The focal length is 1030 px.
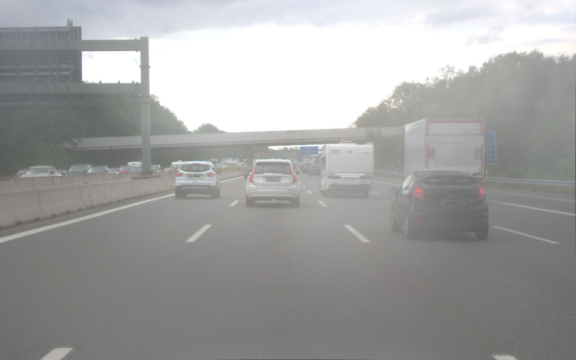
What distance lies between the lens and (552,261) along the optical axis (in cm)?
1681

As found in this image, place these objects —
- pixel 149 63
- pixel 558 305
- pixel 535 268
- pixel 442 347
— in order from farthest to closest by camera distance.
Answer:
pixel 149 63
pixel 535 268
pixel 558 305
pixel 442 347

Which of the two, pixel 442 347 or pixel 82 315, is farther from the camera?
pixel 82 315

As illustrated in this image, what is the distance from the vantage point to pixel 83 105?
70784 mm

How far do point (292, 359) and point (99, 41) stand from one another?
62.8 meters

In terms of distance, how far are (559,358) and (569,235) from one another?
50.3ft

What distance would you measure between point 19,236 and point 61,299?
387 inches

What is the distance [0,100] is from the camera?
71376mm

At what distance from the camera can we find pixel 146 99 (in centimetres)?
7008

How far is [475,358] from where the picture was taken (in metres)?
8.22

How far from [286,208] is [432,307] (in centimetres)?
2409

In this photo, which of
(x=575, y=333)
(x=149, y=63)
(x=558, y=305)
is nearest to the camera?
(x=575, y=333)

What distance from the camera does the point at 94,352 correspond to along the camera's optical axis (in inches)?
327

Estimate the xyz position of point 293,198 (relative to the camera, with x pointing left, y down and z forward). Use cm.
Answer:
(-24, 77, 3531)

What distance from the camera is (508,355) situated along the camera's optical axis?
8326 mm

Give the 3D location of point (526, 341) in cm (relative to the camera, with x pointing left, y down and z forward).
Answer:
(-214, 146, 915)

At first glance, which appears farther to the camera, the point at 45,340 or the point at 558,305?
the point at 558,305

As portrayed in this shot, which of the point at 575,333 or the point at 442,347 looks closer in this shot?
the point at 442,347

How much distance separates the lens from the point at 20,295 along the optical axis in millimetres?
11862

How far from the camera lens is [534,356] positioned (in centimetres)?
826

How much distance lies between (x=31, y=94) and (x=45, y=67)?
2.21m

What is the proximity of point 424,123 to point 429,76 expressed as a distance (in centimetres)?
194

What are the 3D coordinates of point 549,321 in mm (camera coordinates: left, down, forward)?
(-2613, 1432, 10189)
